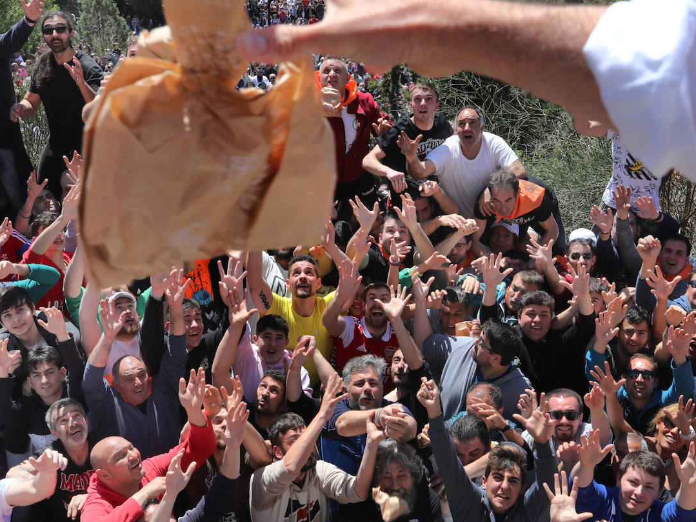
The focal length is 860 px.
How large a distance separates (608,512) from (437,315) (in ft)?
5.96

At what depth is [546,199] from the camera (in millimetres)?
6380

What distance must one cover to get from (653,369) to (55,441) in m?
3.41

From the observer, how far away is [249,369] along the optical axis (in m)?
5.13

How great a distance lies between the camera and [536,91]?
1.07 meters

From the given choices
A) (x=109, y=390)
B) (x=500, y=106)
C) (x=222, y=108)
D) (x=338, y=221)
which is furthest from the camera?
(x=500, y=106)

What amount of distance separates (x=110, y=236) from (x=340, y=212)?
18.0ft

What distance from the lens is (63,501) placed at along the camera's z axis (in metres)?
4.34

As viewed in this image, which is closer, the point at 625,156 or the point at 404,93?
the point at 625,156

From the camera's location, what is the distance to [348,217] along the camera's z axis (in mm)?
6794

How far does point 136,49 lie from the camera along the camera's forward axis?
1429mm

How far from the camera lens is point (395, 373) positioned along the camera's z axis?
5.08 metres

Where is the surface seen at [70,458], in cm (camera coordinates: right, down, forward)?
(-141, 100, 438)

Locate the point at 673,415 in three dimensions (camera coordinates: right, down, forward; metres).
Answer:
(1.81, 0.86, 4.78)

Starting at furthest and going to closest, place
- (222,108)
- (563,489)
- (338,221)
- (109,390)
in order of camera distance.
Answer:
(338,221) → (109,390) → (563,489) → (222,108)

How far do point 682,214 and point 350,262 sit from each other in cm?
481

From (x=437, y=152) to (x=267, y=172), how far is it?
5289 millimetres

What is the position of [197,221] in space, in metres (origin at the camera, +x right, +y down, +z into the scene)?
(-0.23, -0.06, 1.34)

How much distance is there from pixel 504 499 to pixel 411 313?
5.62 feet

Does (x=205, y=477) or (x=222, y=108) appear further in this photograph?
(x=205, y=477)

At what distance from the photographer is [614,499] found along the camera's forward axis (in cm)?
428

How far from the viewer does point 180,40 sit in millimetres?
1340

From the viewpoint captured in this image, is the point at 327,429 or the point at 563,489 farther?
the point at 327,429
